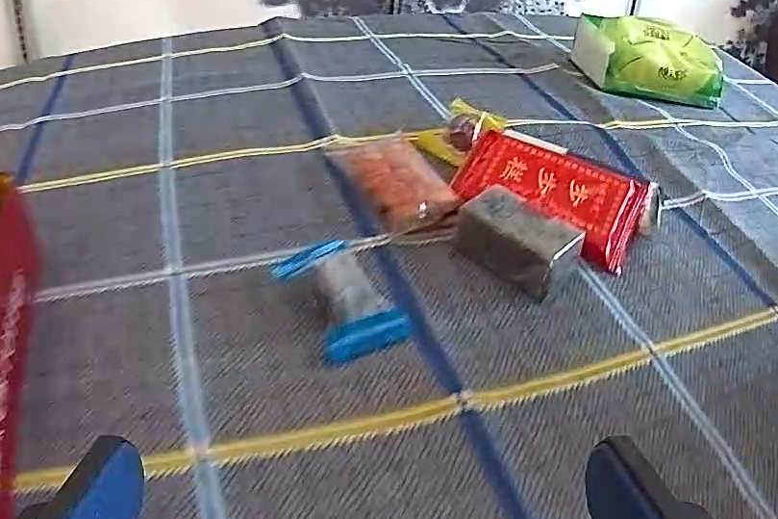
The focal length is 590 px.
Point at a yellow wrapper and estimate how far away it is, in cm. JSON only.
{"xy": [462, 129], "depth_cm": 37.9}
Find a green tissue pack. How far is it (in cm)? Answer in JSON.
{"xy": [649, 57], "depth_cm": 47.2}
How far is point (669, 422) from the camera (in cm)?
23.1
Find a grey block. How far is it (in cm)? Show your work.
Pixel: (519, 240)
Edges: (495, 277), (533, 208)
Apparent size = √((533 - 495)² + (277 - 208)²) = 79 px
Actual size ≈ 4.1 cm
Distance = focal length · actual size / apparent size = 590 · 4.1 / 79 = 30.6 cm
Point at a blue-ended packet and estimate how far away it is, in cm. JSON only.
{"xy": [346, 298], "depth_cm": 26.1}
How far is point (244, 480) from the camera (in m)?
0.207
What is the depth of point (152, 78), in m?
0.482
